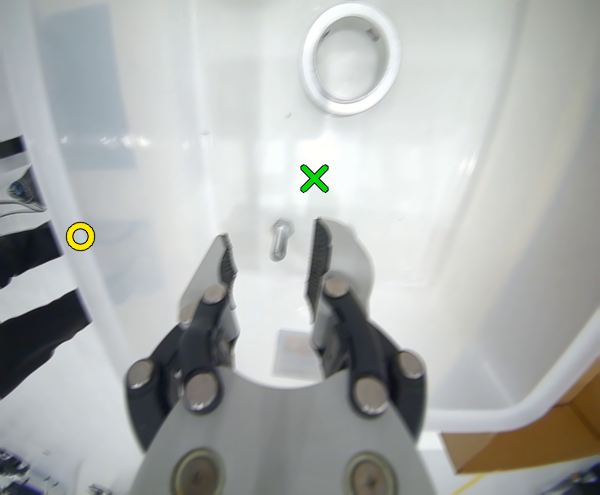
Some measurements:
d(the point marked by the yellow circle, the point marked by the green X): 12.1 cm
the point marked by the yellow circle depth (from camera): 7.3 cm
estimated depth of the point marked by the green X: 15.0 cm
